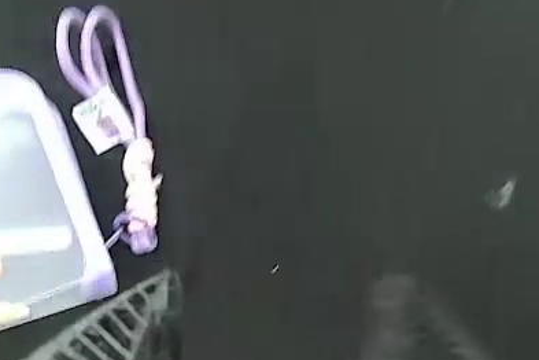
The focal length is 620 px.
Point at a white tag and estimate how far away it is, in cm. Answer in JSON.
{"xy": [102, 120], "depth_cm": 35.0}
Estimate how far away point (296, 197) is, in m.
0.359
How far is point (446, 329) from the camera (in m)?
0.350
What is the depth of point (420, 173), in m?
0.378
